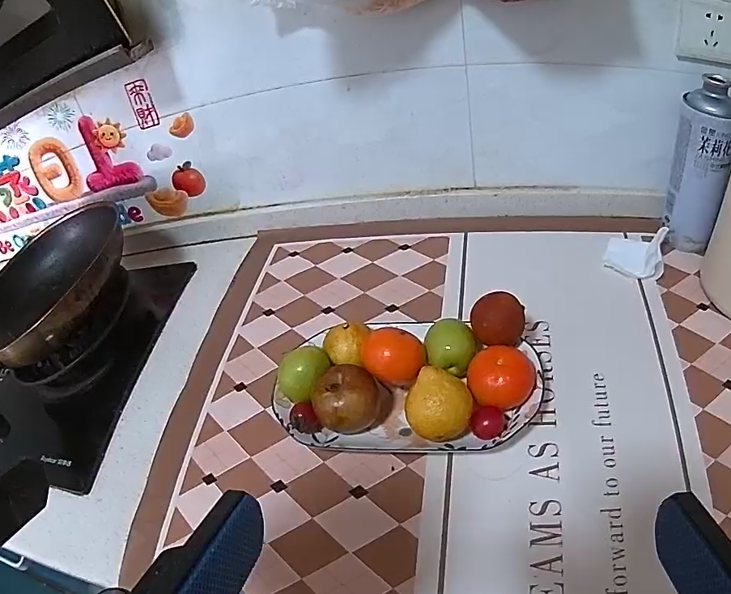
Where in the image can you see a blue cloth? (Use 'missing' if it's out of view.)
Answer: missing
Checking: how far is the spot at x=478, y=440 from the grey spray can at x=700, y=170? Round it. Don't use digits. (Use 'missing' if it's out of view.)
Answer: forty-three centimetres
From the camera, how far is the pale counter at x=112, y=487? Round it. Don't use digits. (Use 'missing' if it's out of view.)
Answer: fifty-one centimetres
